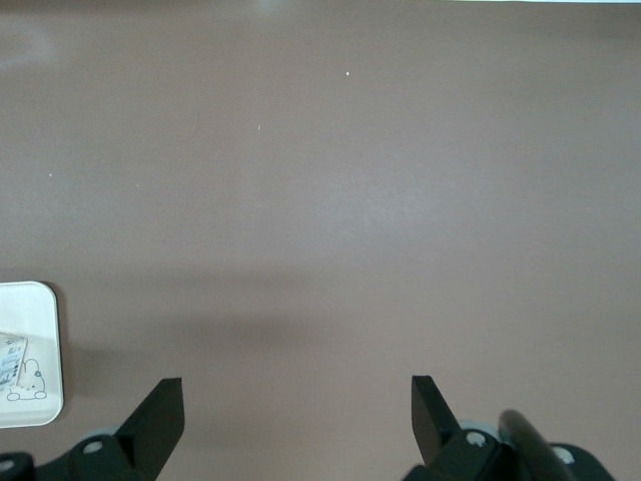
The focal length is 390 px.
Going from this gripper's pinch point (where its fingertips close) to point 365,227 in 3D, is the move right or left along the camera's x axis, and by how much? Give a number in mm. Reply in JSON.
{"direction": "right", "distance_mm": 75}

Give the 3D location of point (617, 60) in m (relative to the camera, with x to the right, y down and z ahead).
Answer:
(0.445, -0.274, 0.581)

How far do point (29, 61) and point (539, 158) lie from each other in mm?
787

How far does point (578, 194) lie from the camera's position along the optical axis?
23.15 inches

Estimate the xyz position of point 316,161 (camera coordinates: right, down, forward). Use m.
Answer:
(-0.009, -0.121, 0.587)

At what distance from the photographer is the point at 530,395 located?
1.962 feet

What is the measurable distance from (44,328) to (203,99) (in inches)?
16.73

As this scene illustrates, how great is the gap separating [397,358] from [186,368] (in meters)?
0.33

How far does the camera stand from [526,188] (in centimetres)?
58.8

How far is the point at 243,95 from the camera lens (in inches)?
22.97

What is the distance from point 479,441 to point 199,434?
0.59 metres

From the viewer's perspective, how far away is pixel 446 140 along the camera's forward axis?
585 mm

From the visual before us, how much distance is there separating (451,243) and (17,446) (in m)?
0.74

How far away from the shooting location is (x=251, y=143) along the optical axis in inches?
23.06

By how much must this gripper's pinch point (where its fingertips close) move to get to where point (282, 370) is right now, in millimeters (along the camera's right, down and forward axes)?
(-51, 138, 433)

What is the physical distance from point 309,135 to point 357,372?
36.8cm

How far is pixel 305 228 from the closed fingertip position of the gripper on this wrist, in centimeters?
43.4

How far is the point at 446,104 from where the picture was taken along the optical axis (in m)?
0.58

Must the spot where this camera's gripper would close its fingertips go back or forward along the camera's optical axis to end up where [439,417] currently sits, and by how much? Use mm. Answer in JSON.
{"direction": "back", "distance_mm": 47}

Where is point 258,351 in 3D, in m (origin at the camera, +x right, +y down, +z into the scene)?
(-0.099, 0.168, 0.596)

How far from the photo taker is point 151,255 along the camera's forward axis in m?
0.59

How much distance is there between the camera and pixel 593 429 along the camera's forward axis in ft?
1.97
